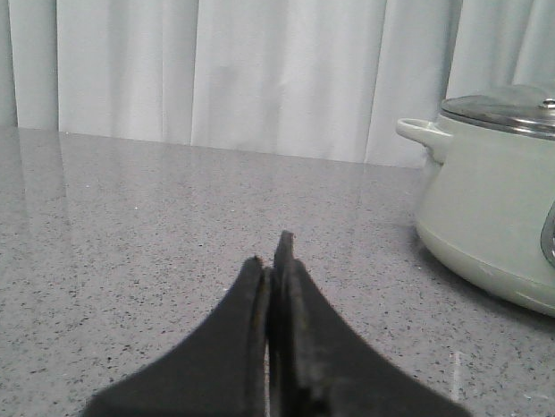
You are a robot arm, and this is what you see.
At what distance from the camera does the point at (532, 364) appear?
About 0.273 m.

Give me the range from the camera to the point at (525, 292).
About 0.308 m.

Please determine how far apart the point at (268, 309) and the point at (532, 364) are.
About 0.239 m.

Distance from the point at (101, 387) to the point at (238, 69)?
About 0.593 m.

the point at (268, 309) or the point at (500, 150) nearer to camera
The point at (268, 309).

